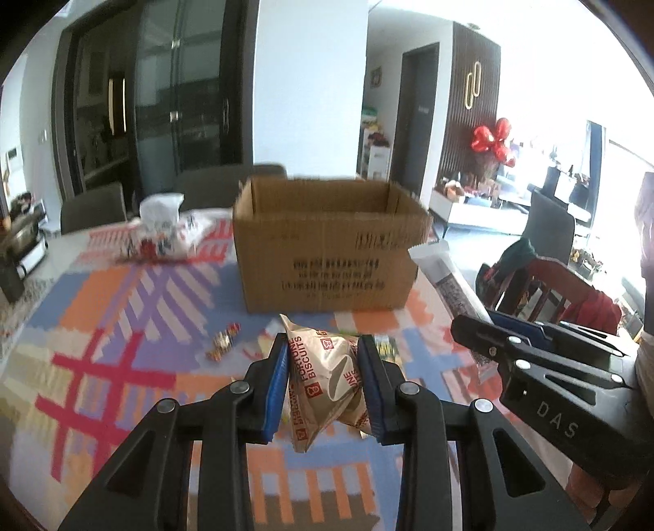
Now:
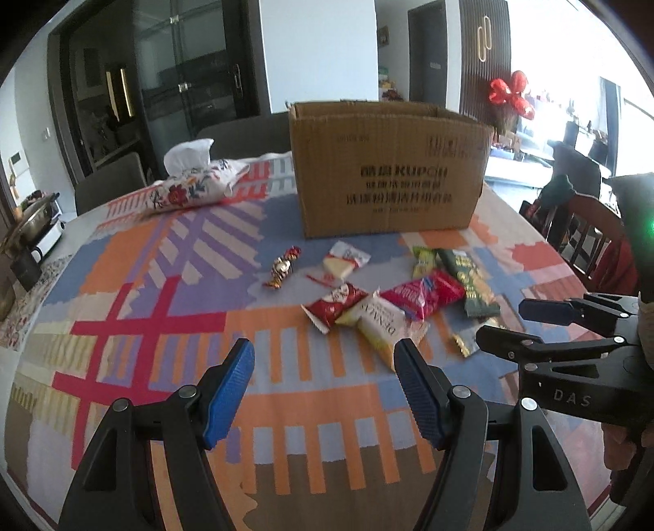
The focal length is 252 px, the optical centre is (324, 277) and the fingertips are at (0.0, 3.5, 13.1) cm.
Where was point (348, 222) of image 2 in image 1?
[284, 303]
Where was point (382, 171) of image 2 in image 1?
[313, 264]
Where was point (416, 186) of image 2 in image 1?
[347, 277]
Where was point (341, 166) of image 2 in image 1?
[275, 259]
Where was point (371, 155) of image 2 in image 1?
[302, 251]
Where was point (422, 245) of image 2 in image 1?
[351, 328]
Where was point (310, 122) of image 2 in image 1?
[247, 223]
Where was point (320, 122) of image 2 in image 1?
[255, 223]
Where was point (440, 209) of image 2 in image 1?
[373, 293]
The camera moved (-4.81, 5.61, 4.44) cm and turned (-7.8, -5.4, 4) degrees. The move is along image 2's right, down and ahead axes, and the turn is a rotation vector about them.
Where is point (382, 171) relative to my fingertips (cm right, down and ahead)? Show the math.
Match in image 1: (313, 264)
Lens distortion: too large to triangulate
Estimated depth ≈ 24.0 cm
Right of the camera ≈ 6.1 cm
Down from the camera ≈ -11.0 cm
From the fingertips = (right, down, depth) − fingertips = (6.1, -11.0, 24.0) − (0.0, 3.5, 13.1) = (6.1, -14.5, 10.9) cm
Between the fingers? no
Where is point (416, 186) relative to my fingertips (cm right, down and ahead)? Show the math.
Match in image 1: (347, 277)
Lens distortion: too large to triangulate
Estimated depth ≈ 25.5 cm
Right of the camera ≈ 10.3 cm
Down from the camera ≈ -10.2 cm
From the fingertips = (right, down, depth) − fingertips = (10.3, -10.2, 25.5) − (0.0, 3.5, 13.1) = (10.3, -13.7, 12.4) cm
Between the fingers? no
